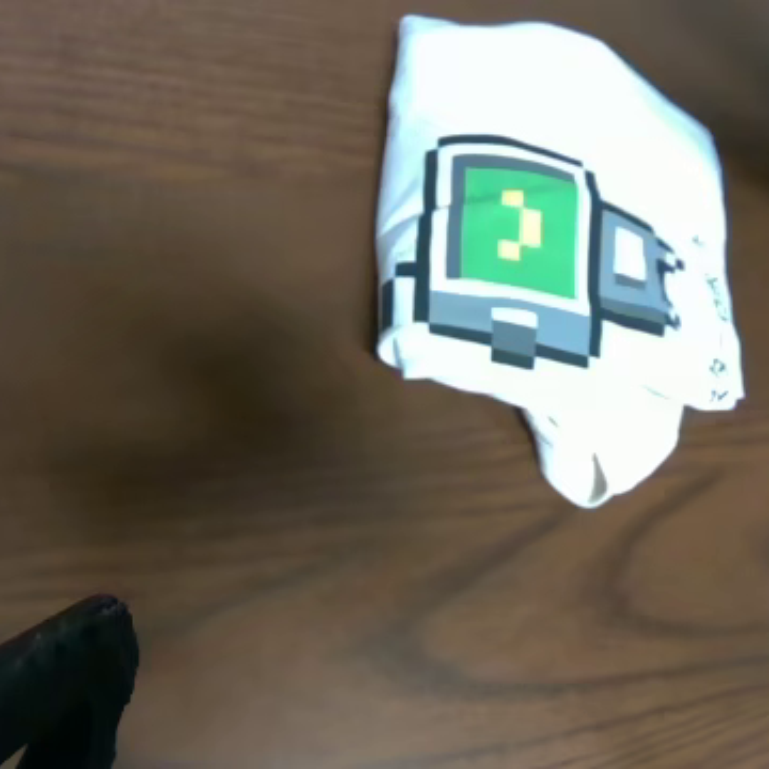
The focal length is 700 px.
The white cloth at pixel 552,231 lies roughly 23.6 cm from the fingertips.
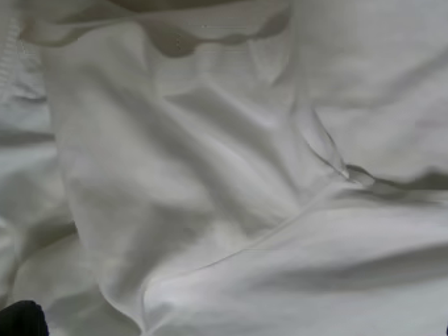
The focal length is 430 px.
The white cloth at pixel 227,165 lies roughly 13.5 cm from the fingertips.
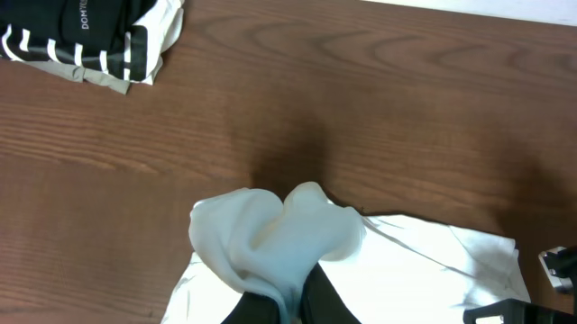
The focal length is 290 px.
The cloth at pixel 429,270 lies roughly 34.8 cm from the fingertips.
